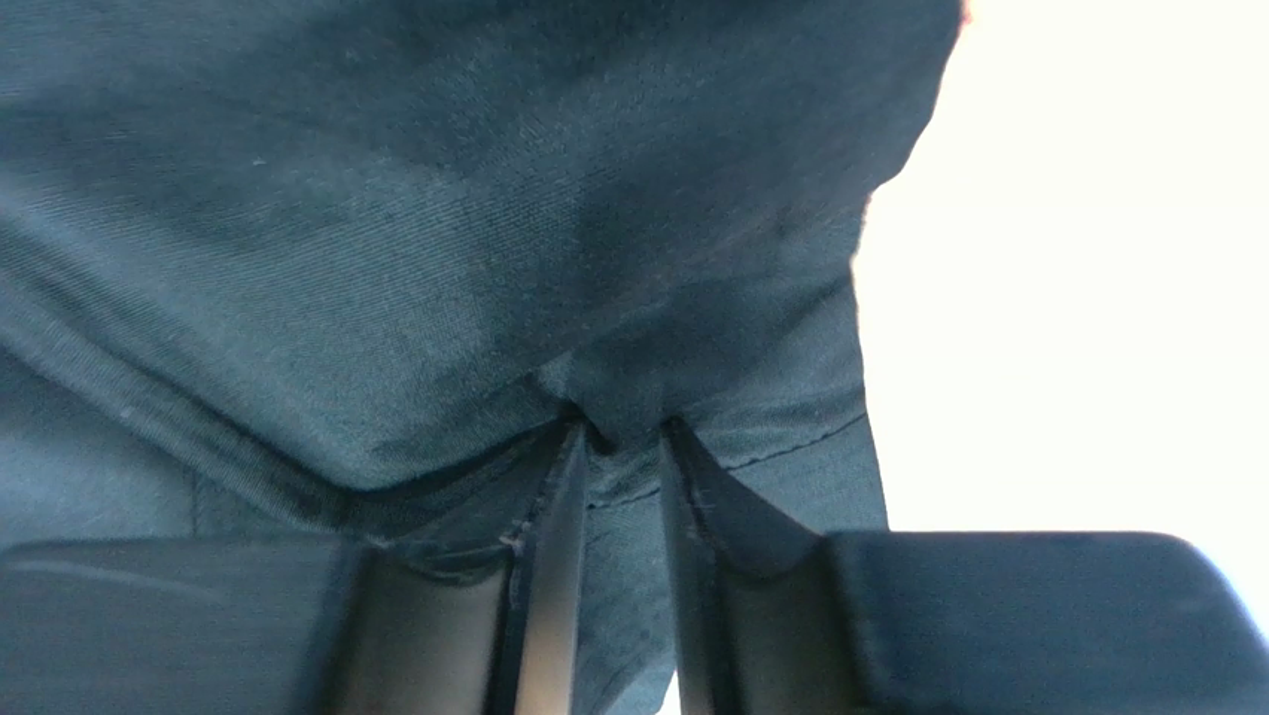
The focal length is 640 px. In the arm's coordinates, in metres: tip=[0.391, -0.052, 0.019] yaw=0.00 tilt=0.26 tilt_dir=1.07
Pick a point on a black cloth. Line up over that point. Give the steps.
Black cloth: pixel (402, 227)
Going straight down, the gripper lands at: (623, 428)
Offset right in the image ≈ -0.035 m
Offset up in the image ≈ 0.062 m
Image right, in the arm's axes = (cos(yaw), sin(yaw)) = (cos(0.00), sin(0.00)) = (1.000, 0.000)
Image up, in the arm's axes = (-sin(yaw), cos(yaw)) = (0.000, 1.000)
Move = offset right · image right + offset up · image up = -0.035 · (1.000, 0.000) + 0.062 · (0.000, 1.000) = (-0.035, 0.062) m
Target = tip + move = (0.391, -0.052) + (-0.035, 0.062) = (0.356, 0.010) m
Distance to move = √((-0.035)² + 0.062²) = 0.071 m
Already lined up (within 0.02 m)? 0.071 ≥ 0.02, so no
